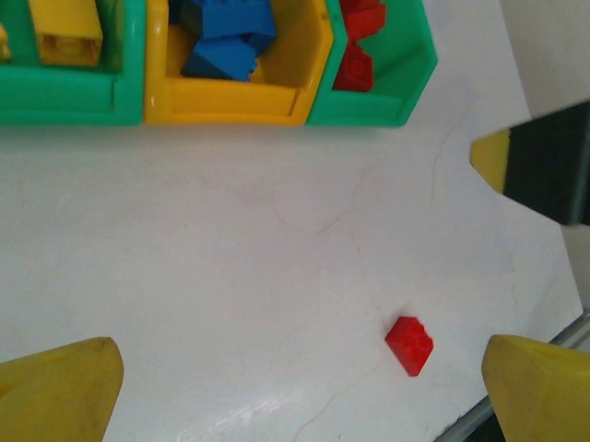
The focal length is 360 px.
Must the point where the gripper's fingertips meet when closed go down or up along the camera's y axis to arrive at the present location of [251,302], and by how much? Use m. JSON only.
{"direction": "down", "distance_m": 0.025}

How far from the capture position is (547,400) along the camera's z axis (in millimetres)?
71

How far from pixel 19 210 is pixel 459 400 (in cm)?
41.2

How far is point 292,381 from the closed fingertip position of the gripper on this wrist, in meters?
0.197

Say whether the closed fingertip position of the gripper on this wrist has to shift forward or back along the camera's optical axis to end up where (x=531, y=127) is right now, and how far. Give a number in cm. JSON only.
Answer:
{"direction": "forward", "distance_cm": 8.2}

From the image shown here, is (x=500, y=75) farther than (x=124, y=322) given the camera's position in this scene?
Yes

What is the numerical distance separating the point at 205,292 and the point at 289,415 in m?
0.111

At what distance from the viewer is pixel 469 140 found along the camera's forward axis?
468 mm

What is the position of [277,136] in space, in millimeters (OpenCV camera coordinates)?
(-15, -70, 303)

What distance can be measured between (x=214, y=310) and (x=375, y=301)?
0.153 m

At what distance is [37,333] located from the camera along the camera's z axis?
0.633ft

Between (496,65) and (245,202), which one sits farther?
(496,65)

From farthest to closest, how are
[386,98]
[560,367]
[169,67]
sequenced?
[386,98], [169,67], [560,367]

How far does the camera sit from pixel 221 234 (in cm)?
26.0

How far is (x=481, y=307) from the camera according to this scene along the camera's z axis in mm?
419

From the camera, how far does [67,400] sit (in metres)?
0.074

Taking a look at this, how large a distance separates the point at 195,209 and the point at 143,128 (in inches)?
2.53

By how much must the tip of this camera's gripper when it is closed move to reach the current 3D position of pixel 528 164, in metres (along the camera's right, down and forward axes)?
(0.115, -0.063, 0.086)

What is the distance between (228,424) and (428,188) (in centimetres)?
30.5

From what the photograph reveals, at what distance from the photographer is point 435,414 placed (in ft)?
1.139

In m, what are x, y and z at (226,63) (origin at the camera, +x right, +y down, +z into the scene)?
(-0.047, -0.107, 0.246)

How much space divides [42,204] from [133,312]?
0.265ft

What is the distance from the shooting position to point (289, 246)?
0.949 feet

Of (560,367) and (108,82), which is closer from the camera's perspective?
(560,367)

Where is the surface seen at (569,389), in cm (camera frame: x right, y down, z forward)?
(5.0, 3.1, 6.6)

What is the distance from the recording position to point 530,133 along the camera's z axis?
0.176 meters

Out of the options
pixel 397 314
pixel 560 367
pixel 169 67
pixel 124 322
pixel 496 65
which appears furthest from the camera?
pixel 496 65
